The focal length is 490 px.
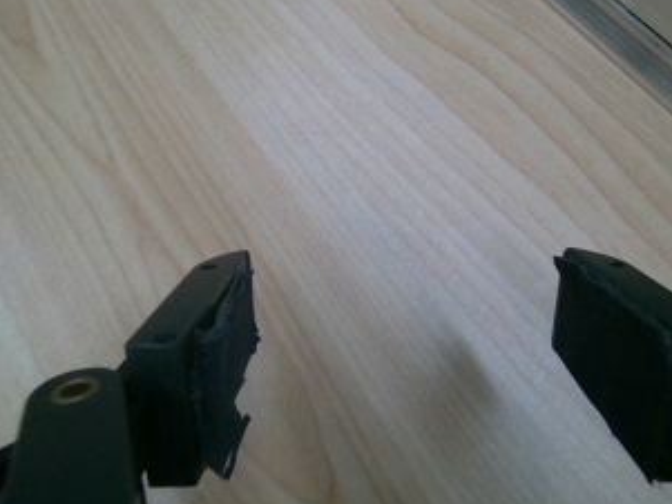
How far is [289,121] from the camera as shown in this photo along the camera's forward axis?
147 mm

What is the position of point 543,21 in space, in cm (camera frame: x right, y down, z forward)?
(7.4, -8.3, 16.8)

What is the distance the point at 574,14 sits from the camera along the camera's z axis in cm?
17.1

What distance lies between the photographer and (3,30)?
15.5 centimetres

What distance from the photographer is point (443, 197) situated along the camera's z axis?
0.14 m

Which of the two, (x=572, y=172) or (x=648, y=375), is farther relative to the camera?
(x=572, y=172)

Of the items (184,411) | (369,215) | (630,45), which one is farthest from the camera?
(630,45)

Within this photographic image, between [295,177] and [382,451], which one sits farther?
[295,177]

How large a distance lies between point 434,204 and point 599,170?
0.181 feet

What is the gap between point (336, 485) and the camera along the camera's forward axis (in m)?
0.11

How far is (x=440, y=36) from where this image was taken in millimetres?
163

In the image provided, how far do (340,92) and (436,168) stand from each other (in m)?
0.04

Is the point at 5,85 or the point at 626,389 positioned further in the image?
the point at 5,85

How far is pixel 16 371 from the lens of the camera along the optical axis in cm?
11.7

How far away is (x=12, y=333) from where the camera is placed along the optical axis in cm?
12.0

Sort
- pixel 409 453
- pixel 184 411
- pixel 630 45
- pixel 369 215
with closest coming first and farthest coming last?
pixel 184 411 → pixel 409 453 → pixel 369 215 → pixel 630 45

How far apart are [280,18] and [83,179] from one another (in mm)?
81

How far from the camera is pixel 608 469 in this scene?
11.4cm

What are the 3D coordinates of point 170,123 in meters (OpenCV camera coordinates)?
(-0.048, -0.038, 0.145)

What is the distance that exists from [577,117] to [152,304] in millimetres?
140

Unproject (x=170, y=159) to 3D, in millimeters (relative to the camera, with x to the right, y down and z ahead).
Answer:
(-47, -26, 140)

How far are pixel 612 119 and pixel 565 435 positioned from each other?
102 millimetres

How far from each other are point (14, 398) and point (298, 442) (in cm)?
6.6
